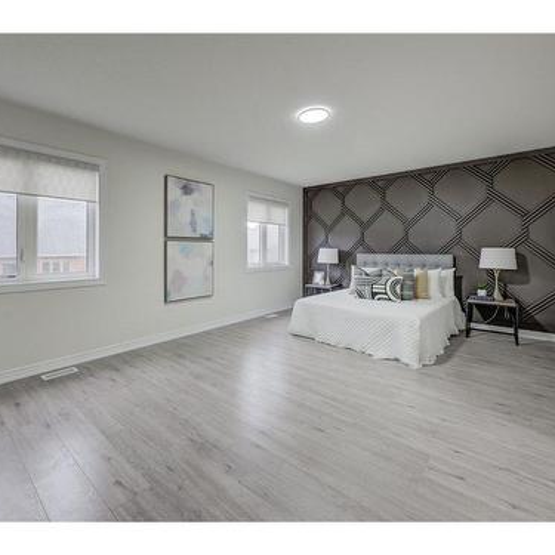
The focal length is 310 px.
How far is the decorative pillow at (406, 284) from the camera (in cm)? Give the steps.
Edge pixels: (406, 270), (408, 300)
Real size ≈ 39.0 cm
Apparent size = √((408 − 406)² + (300 − 270)²) = 30 px
Distance = focal length × real size / apparent size = 310 × 39.0 / 30 = 403.0 cm
